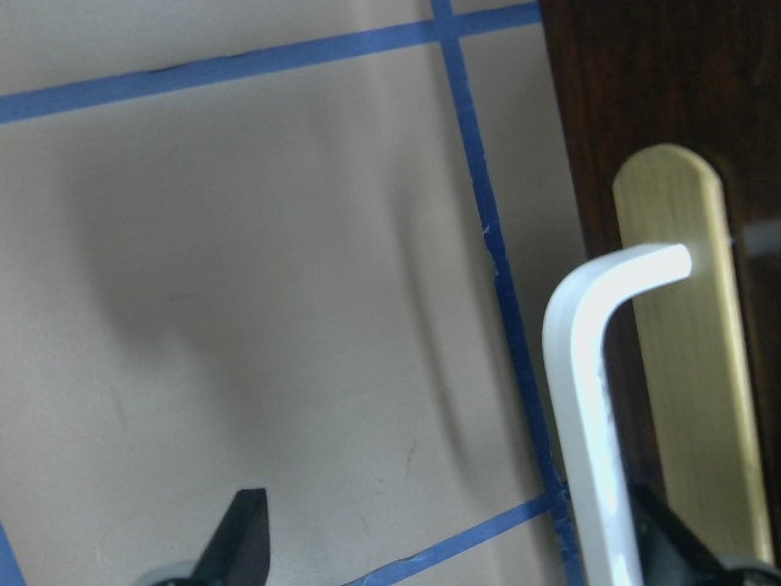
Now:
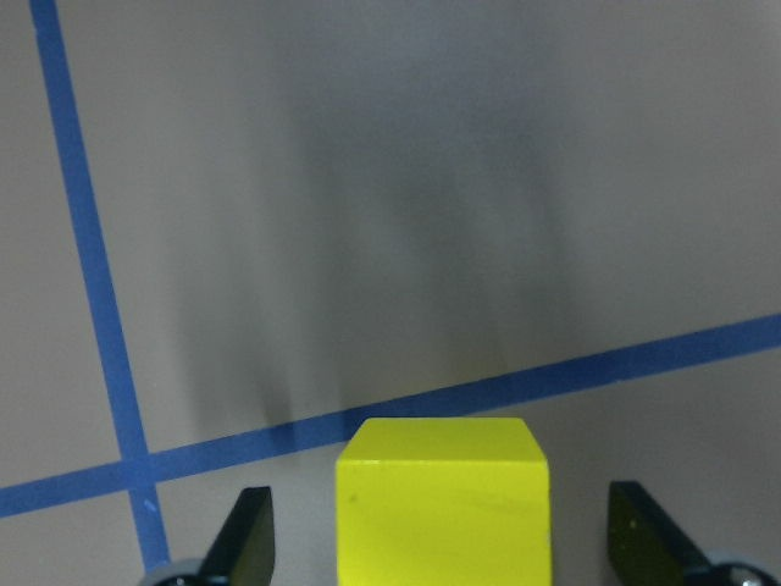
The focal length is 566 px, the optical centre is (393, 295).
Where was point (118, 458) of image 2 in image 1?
out of view
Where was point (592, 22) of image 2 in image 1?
out of view
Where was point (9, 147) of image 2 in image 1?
out of view
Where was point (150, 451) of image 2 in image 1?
out of view
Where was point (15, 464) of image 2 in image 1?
out of view
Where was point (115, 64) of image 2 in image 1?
out of view
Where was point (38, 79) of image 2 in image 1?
out of view
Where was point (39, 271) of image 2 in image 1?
out of view
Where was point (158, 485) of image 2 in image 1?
out of view
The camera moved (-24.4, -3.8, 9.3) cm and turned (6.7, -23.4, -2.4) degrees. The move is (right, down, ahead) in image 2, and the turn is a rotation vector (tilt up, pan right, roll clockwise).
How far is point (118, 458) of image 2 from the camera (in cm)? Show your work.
Match in image 1: out of view, so can't triangulate
Depth: about 19.2 cm
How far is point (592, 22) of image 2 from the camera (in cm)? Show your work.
Match in image 1: out of view, so can't triangulate
Depth: about 18.2 cm
